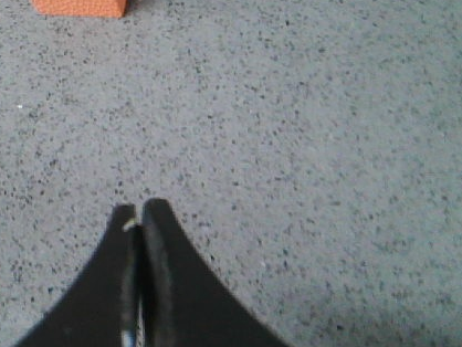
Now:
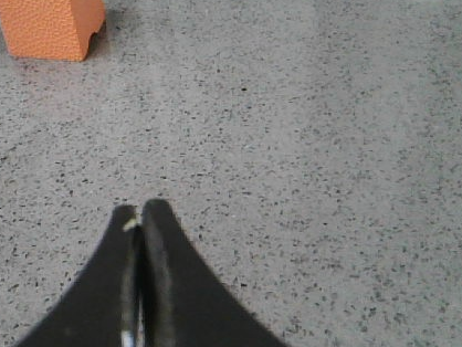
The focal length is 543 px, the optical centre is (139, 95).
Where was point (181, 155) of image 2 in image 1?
[253, 151]
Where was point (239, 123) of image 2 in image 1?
[319, 101]
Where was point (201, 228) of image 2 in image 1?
[286, 254]
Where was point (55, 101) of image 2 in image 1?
[99, 78]
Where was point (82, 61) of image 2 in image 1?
[121, 17]
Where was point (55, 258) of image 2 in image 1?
hidden
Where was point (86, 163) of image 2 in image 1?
[145, 166]
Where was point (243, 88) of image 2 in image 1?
[321, 49]
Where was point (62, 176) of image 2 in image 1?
[120, 186]
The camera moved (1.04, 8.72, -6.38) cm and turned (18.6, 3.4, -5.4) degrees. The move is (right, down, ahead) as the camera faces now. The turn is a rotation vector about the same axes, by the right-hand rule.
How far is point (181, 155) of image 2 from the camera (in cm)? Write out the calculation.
Same point in image 1: (253, 151)
Lens distortion: small
With the camera's turn undone = (253, 151) rotated by (-18.6, -3.4, 5.4) degrees = (214, 351)
Disparity in y = 351 - 155 = 196 px
Pixels from centre = 351 - 95 = 256 px
Depth = (focal length * move down - pixels from centre * move ahead) / disparity = (543 * 8.72 - 256 * (-6.38)) / 196 = (4734.96 - (-1633.28)) / 196 = 6368.24 / 196 = 32.5 cm
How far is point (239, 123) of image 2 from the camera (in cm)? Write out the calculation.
Same point in image 1: (319, 101)
Lens distortion: small
With the camera's turn undone = (319, 101) rotated by (-18.6, -3.4, 5.4) degrees = (284, 299)
Disparity in y = 299 - 123 = 176 px
Pixels from centre = 299 - 95 = 204 px
Depth = (focal length * move down - pixels from centre * move ahead) / disparity = (543 * 8.72 - 204 * (-6.38)) / 176 = (4734.96 - (-1301.52)) / 176 = 6036.48 / 176 = 34.3 cm
